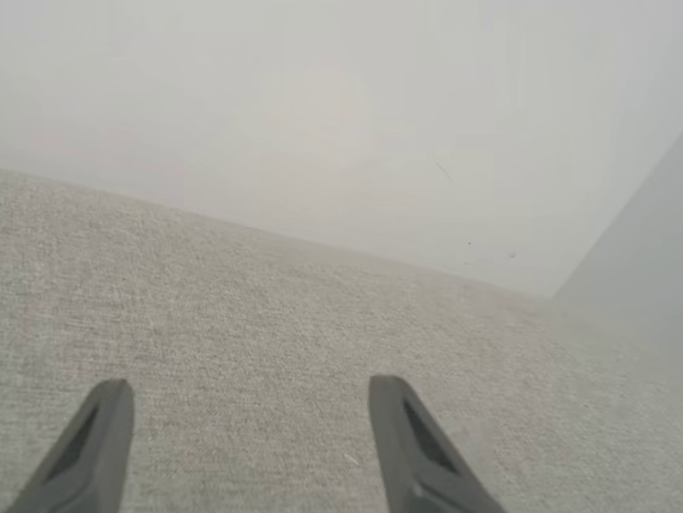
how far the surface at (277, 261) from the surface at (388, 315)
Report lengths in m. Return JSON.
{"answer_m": 0.057}
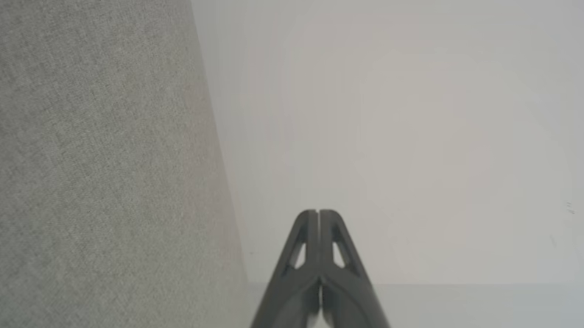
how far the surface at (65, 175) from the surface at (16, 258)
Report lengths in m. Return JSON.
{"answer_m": 0.043}
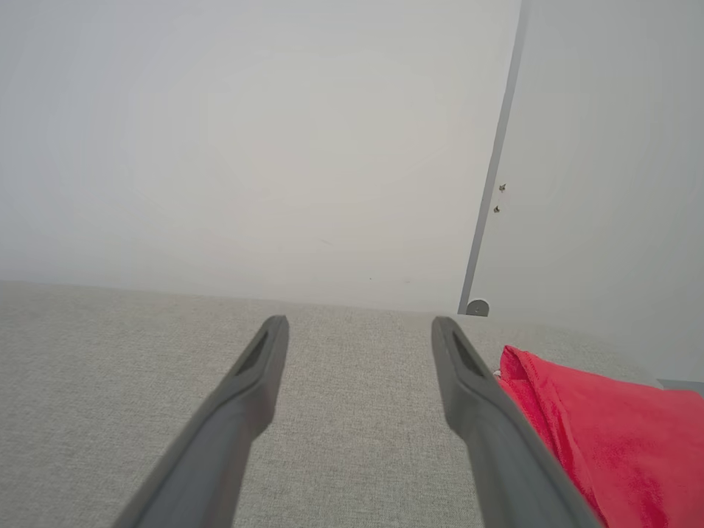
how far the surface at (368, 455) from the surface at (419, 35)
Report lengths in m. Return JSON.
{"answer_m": 0.516}
